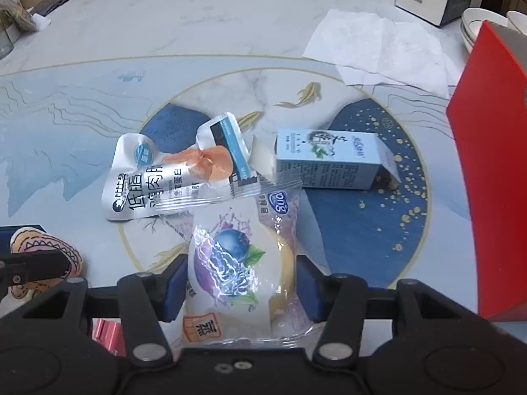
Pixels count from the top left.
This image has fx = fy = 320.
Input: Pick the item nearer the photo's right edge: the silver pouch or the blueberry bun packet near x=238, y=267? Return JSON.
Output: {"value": "the blueberry bun packet"}
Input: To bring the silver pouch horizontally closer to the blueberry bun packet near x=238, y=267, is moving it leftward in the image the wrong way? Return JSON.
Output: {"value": "yes"}
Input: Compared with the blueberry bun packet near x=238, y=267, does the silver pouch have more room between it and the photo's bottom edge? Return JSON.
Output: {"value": "yes"}
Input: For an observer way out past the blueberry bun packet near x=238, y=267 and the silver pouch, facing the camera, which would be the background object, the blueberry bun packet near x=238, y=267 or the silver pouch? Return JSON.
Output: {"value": "the blueberry bun packet"}
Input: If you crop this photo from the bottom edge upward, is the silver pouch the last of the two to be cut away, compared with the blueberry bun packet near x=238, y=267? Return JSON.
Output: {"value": "yes"}
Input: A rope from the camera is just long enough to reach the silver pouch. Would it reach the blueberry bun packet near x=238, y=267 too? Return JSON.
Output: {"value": "yes"}
